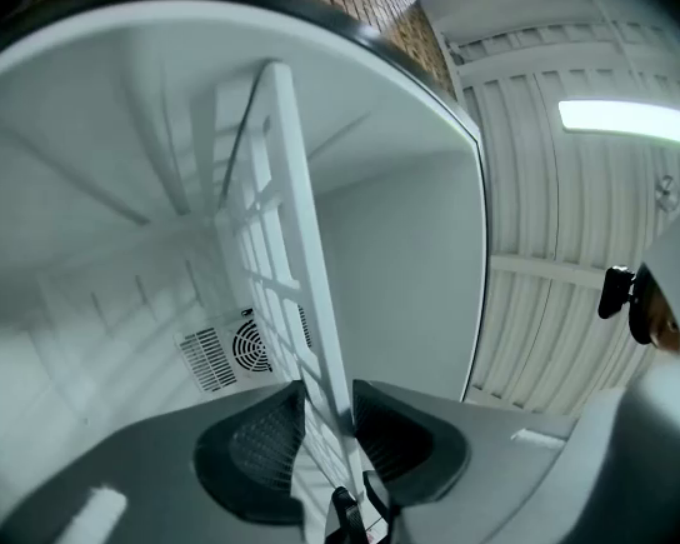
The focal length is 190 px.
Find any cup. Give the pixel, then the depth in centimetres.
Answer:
No cup in view
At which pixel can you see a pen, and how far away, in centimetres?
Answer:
Not in view
What's the camera's distance to point (198, 397) (centimetres)? Round it. Just the number.
Answer:
18
Point to a fan grille, then give the depth in centimetres.
Answer:
(239, 345), 21 centimeters
